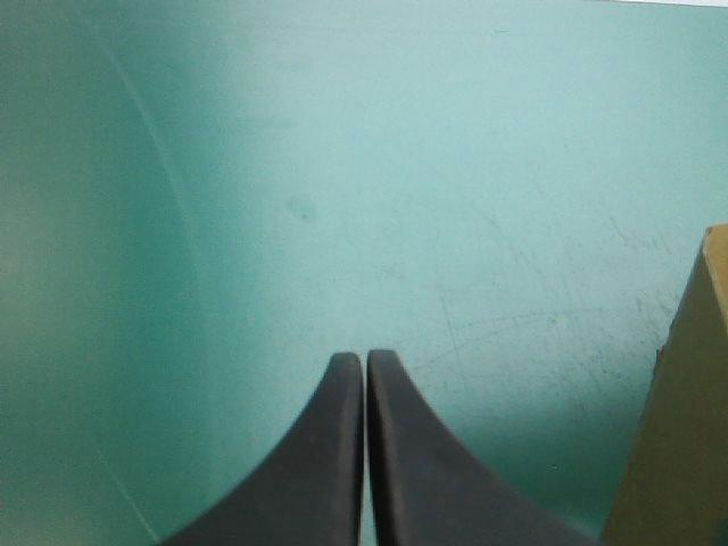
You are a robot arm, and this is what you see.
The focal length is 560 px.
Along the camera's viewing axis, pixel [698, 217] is 44.8 centimeters out.
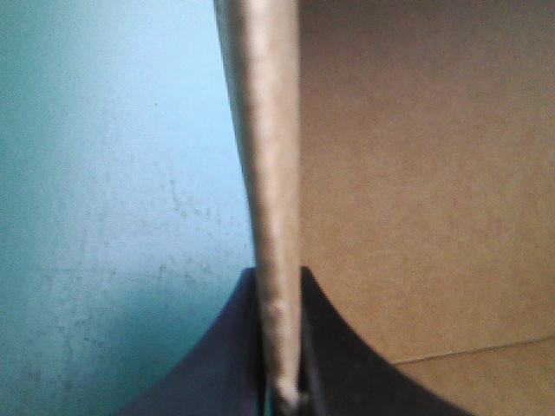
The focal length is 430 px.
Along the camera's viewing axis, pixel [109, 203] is 31.7 centimeters out.
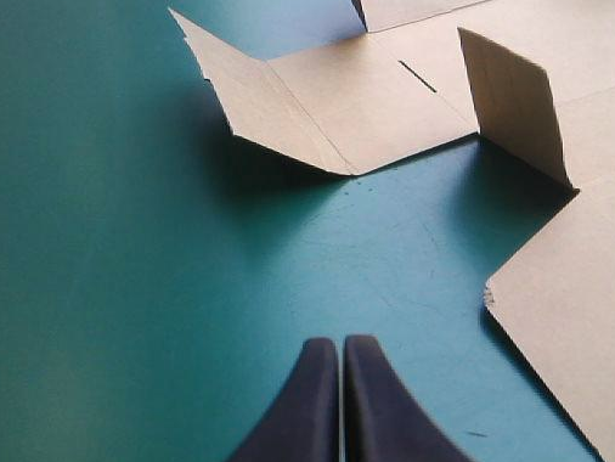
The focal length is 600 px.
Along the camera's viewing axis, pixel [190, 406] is 29.4 centimeters out.
